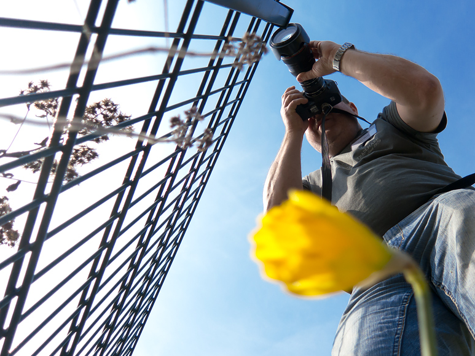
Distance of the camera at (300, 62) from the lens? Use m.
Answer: I'd say 0.958 meters.
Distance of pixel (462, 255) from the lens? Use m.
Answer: I'd say 0.607 meters.
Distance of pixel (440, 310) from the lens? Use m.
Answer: I'd say 0.692 meters.
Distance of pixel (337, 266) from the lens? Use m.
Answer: I'd say 0.228 meters.
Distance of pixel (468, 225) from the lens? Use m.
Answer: I'd say 0.615 meters.
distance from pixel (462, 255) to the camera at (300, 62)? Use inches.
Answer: Around 23.3 inches, point to point.
